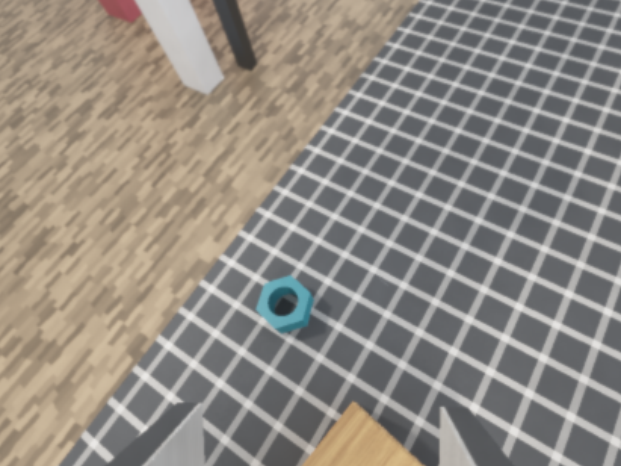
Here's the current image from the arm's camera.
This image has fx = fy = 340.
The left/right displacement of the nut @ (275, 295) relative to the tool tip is 0.041 meters left.
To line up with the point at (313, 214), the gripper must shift left.
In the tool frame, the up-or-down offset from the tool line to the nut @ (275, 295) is 0.025 meters up.
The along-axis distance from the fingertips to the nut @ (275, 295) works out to 0.123 meters.
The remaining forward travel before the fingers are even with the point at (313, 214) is 0.161 meters.
